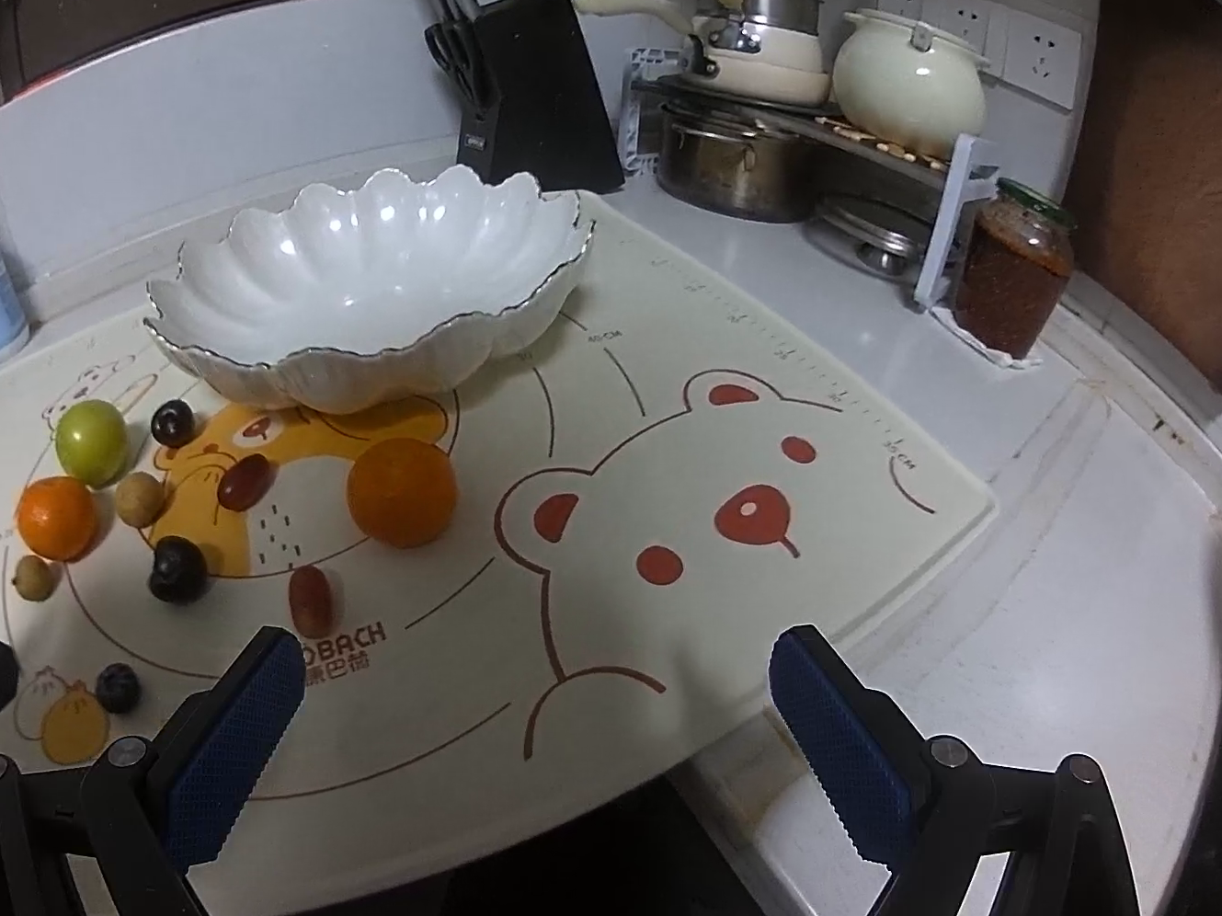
Please say which way the orange located at (402, 481) must be moved horizontally for it to be centred in this photo.
Right.

Seen from the camera, does the orange located at (402, 481) have to move closer or farther to get over to the white scalloped bowl located at (346, 303)?
Farther.

Is the orange located at (402, 481) too wide for fingers limited to a 1 in opening?
Yes.

To reach the orange located at (402, 481), does the green apple need to go left or right, judging by the image?
Right.

To be at the white scalloped bowl located at (346, 303), must the green apple go farther from the camera or closer to it?
Farther.

To drag the white scalloped bowl located at (346, 303) across to the orange located at (402, 481), does it go up or down in the image?
Down.

With the green apple as the goal, is the required motion of the white scalloped bowl located at (346, 303) to the left or to the right in the image?
Left.

